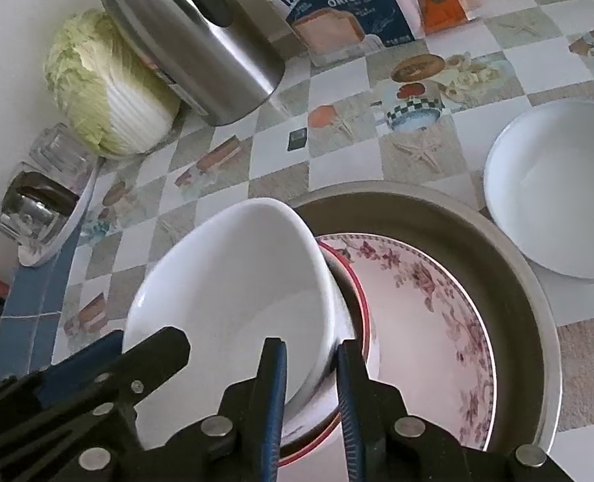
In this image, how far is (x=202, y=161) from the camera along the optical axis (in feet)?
1.473

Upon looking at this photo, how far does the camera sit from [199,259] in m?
0.195

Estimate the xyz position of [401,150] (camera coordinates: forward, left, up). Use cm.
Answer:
(30.7, -8.4, 7.3)

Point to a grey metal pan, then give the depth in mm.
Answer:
(510, 253), 171 mm

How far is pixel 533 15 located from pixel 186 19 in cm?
35.1

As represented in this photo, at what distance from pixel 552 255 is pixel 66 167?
2.330ft

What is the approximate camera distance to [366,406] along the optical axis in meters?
0.085

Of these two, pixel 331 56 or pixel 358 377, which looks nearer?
pixel 358 377

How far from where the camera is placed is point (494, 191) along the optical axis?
7.81 inches

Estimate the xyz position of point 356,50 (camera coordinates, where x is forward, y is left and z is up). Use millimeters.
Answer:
(383, -62, 201)

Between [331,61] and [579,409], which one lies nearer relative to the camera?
[579,409]

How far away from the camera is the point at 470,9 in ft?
1.042

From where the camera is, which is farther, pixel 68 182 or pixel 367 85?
pixel 68 182

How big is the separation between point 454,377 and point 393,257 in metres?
0.072

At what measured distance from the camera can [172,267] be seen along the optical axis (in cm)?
19.5

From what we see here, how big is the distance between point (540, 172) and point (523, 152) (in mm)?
17

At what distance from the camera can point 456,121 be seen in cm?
29.2

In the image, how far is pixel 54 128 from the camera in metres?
0.594
